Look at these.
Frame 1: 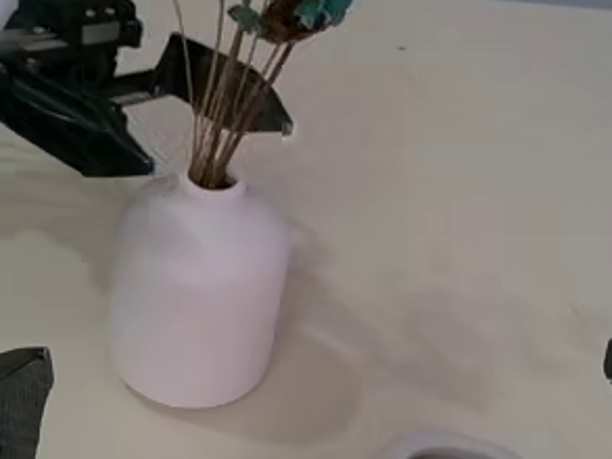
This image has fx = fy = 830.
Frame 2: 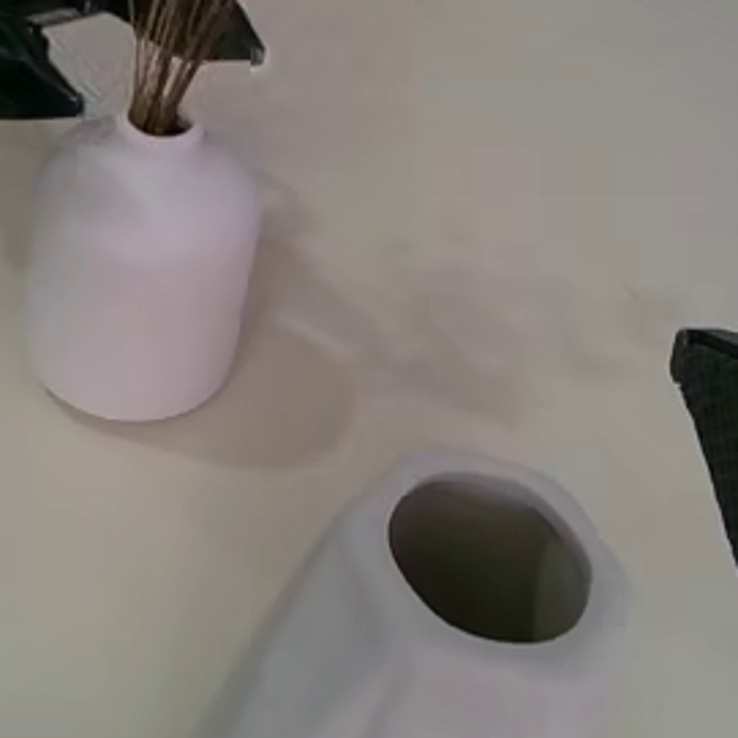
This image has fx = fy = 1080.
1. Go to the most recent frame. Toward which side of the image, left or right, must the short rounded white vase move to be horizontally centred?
right
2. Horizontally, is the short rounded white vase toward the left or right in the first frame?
left
